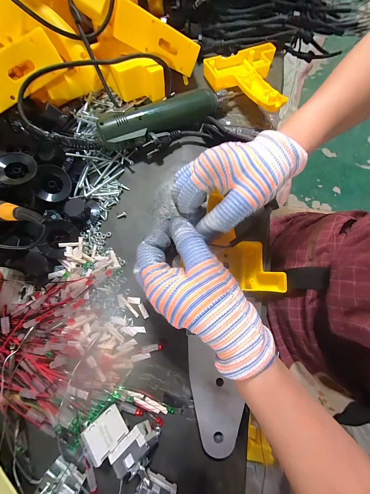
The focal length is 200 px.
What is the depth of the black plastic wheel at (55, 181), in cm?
28.0
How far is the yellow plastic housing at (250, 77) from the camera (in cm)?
33.7
